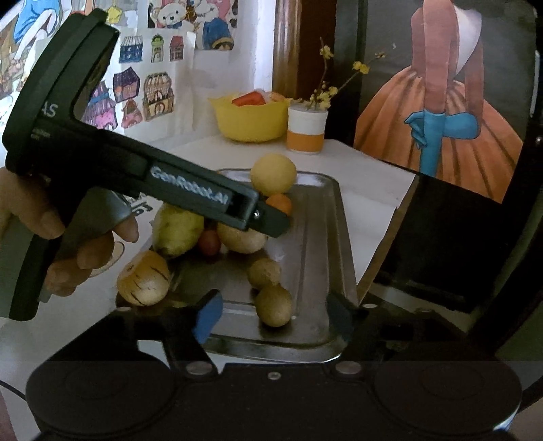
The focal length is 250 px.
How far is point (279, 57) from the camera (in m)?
0.558
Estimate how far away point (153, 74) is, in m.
0.401
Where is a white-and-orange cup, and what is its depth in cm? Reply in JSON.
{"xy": [306, 124], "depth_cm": 47.1}
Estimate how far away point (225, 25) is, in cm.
47.0
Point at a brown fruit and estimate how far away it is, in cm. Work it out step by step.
Location: (274, 300)
Edges: (273, 285), (273, 327)
Apparent span = 327 - 285 = 42 px
True span ≈ 3.0 cm
Depth = focal length · true span / apparent span = 250 · 3.0 / 42 = 17.9 cm
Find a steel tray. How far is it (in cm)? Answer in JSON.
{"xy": [314, 254], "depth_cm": 24.4}
